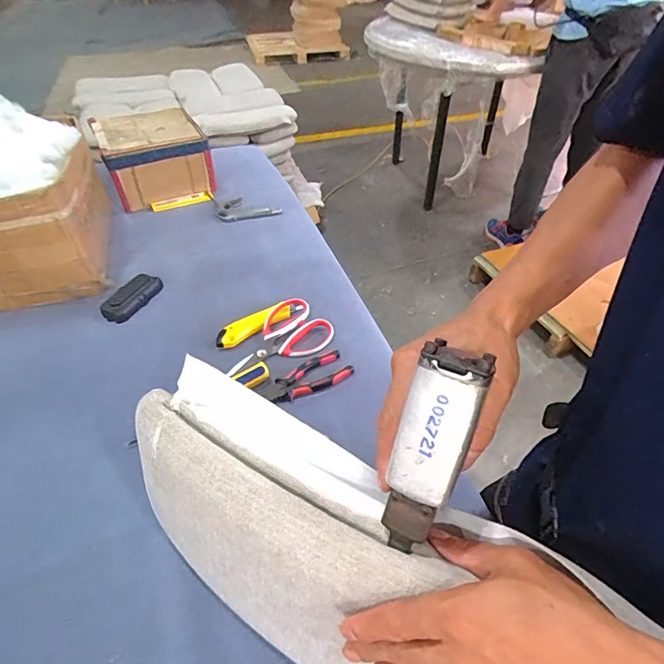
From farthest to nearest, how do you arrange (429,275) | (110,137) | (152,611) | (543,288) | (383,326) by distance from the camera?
(429,275), (383,326), (110,137), (152,611), (543,288)

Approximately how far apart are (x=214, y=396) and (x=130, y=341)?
39.5cm

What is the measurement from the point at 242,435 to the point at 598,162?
35.1 cm

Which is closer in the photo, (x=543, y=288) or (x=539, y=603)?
(x=539, y=603)

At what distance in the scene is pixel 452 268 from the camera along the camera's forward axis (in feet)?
6.650

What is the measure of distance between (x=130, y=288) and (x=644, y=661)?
756 millimetres

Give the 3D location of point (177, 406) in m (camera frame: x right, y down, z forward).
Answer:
(-0.130, 0.062, 0.364)

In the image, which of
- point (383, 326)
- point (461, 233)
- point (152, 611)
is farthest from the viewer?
point (461, 233)

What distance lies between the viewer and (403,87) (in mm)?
2370

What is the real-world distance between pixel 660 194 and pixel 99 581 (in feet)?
1.874

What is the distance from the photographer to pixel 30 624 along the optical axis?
41.1 cm

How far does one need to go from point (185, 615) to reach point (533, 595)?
344 mm

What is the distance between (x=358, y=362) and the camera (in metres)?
0.651

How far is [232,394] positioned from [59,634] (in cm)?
30.3

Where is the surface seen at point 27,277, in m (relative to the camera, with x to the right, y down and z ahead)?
(-0.493, -0.089, 0.703)

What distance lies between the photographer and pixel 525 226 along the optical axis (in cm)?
204.0

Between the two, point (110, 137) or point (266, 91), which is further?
point (266, 91)

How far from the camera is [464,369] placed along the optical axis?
0.787 ft

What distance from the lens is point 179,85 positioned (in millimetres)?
2178

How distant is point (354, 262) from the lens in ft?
6.873

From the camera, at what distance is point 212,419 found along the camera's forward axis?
0.346m

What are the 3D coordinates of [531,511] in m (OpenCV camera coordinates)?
(0.192, 0.173, 0.417)

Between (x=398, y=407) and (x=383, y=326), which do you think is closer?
(x=398, y=407)
